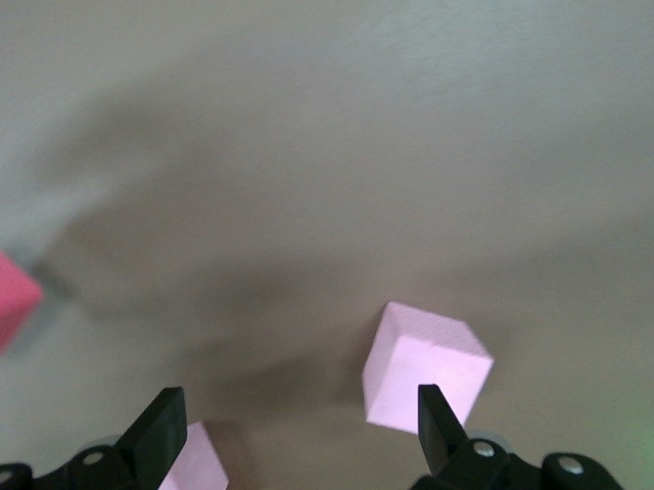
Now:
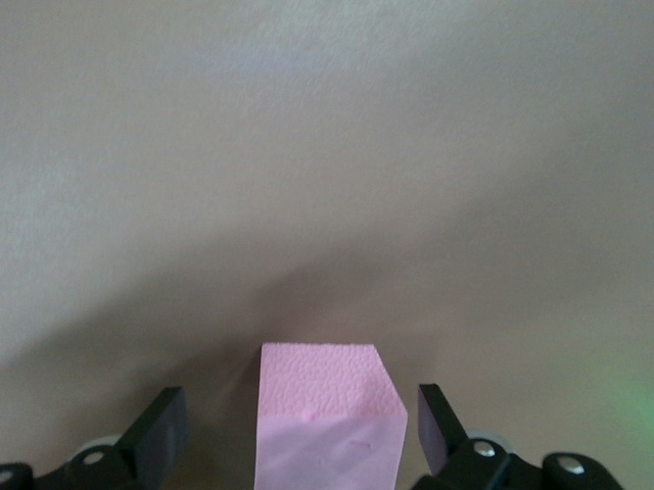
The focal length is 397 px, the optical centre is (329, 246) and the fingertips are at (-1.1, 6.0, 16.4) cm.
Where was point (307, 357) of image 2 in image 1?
[420, 318]
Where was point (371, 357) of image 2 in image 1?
[468, 328]
